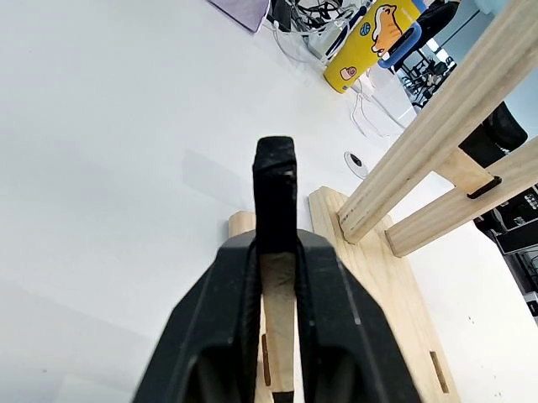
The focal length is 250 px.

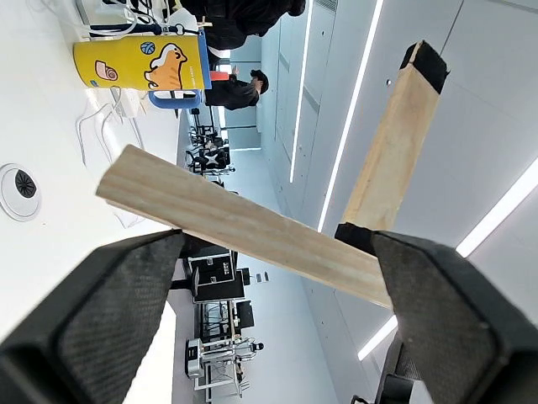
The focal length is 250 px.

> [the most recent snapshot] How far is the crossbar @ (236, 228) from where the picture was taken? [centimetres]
Approximately 9.9 cm.
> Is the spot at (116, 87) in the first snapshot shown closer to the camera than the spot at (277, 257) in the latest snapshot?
No.
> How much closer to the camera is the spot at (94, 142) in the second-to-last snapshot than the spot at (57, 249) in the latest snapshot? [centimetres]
13.2 cm.
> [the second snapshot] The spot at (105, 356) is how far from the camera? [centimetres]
Approximately 5.5 cm.
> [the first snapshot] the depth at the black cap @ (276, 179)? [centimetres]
Approximately 7.0 cm.
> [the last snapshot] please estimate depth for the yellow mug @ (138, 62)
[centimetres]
Approximately 42.2 cm.
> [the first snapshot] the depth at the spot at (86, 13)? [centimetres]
Approximately 23.7 cm.
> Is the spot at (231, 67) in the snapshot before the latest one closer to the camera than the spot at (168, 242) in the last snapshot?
No.
